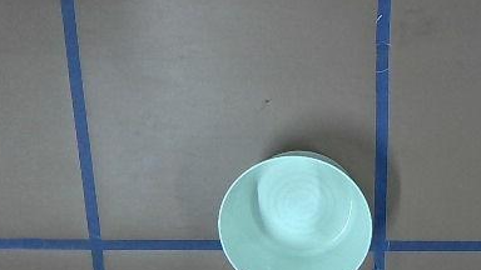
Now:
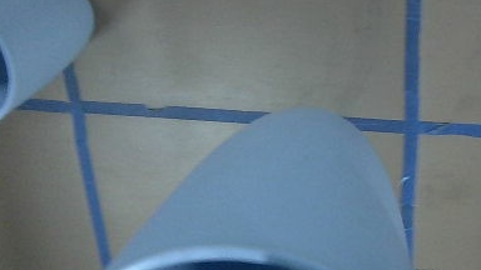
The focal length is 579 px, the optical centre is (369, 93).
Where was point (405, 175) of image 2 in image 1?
[379, 14]
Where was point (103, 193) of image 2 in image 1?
[87, 56]
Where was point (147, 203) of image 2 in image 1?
[131, 63]
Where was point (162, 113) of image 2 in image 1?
out of view
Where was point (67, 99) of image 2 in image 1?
out of view
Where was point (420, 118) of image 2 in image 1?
out of view
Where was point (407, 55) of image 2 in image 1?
out of view
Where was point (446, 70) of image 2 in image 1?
out of view
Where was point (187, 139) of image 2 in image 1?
out of view
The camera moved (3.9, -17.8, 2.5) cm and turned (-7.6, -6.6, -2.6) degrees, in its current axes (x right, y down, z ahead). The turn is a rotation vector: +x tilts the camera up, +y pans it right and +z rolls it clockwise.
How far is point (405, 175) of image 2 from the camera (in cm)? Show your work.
Same point in image 1: (379, 14)
Lens distortion: small
Without the rotation = (379, 14) rotated by (7.6, 6.6, 2.6) degrees = (453, -65)
Disparity in y = -65 − 175 = -240 px
Pixels from centre = -65 − 93 = -158 px
Depth = (focal length × move down − pixels from centre × move ahead) / disparity = (579 × (-17.8) − (-158) × 2.5) / (-240) = (-10306.2 − (-395)) / (-240) = -9911.2 / (-240) = 41.3 cm
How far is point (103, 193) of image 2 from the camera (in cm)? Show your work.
Same point in image 1: (87, 56)
Lens distortion: small
Without the rotation = (87, 56) rotated by (7.6, 6.6, 2.6) degrees = (165, -30)
Disparity in y = -30 − 193 = -223 px
Pixels from centre = -30 − 93 = -123 px
Depth = (focal length × move down − pixels from centre × move ahead) / disparity = (579 × (-17.8) − (-123) × 2.5) / (-223) = (-10306.2 − (-307.5)) / (-223) = -9998.7 / (-223) = 44.8 cm
